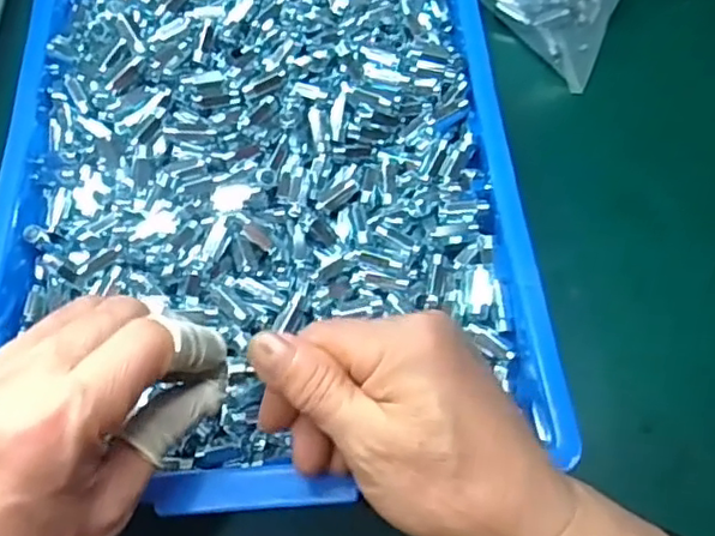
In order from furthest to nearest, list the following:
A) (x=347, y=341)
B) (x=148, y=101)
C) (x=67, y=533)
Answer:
(x=148, y=101), (x=347, y=341), (x=67, y=533)

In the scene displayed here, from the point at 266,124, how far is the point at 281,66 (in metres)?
0.036

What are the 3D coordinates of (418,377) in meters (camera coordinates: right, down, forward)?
(0.022, 0.040, 0.269)

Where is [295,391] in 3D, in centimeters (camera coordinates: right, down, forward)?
(-2.4, 4.7, 28.1)

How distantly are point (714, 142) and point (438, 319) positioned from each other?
11.63 inches

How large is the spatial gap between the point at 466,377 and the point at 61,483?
144mm

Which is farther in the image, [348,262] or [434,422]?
[348,262]

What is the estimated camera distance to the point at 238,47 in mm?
434

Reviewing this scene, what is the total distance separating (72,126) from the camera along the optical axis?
43.6cm

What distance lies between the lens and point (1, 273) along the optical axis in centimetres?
38.0

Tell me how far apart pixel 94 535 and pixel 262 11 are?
311mm

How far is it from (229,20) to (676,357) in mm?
320

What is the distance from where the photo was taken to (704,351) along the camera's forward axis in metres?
0.395

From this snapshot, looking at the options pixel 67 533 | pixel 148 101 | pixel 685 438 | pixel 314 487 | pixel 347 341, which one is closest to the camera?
pixel 67 533

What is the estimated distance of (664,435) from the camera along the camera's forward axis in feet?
1.271

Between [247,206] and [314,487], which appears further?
[247,206]

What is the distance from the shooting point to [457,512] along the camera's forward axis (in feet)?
0.852

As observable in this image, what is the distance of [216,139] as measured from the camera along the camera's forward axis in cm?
42.2

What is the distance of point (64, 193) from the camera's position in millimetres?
426

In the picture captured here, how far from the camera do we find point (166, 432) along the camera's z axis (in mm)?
284

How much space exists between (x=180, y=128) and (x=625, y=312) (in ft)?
0.901

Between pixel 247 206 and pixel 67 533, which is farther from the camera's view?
pixel 247 206

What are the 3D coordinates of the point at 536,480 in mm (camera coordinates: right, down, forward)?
(65, 77, 270)
